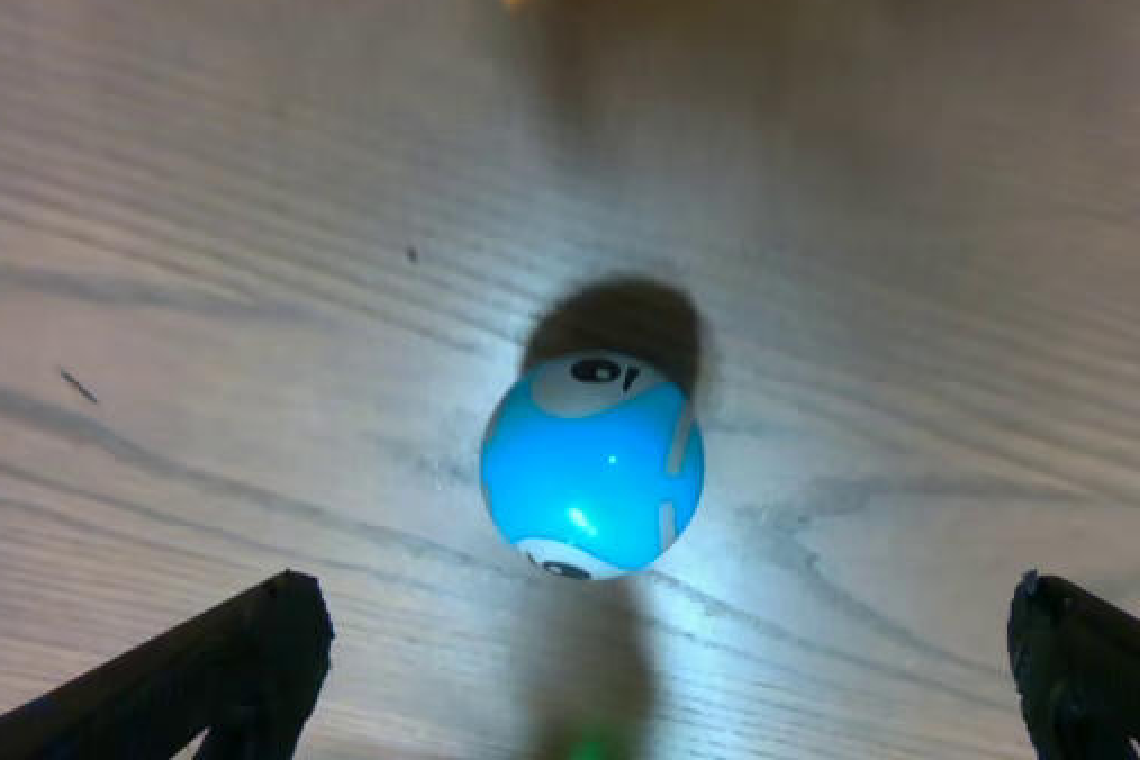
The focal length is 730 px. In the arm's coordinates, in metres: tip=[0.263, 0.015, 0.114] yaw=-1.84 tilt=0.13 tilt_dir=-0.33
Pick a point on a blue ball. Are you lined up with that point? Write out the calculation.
Blue ball: at (592, 455)
Where the gripper would land: (653, 370)
Offset right in the picture ≈ -0.014 m
Offset up in the picture ≈ -0.013 m
Picture right, in the arm's axes = (cos(yaw), sin(yaw)) = (cos(-1.84), sin(-1.84)) = (-0.266, -0.964)
Picture up, in the arm's axes = (-sin(yaw), cos(yaw)) = (0.964, -0.266)
Move = offset right × picture right + offset up × picture up = -0.014 × (-0.266, -0.964) + (-0.013) × (0.964, -0.266) = (-0.009, 0.017) m
Goal = tip + move = (0.263, 0.015) + (-0.009, 0.017) = (0.254, 0.032) m
Distance to move = √((-0.009)² + 0.017²) = 0.019 m
Lined up (within 0.02 m)? 0.019 < 0.02, so yes
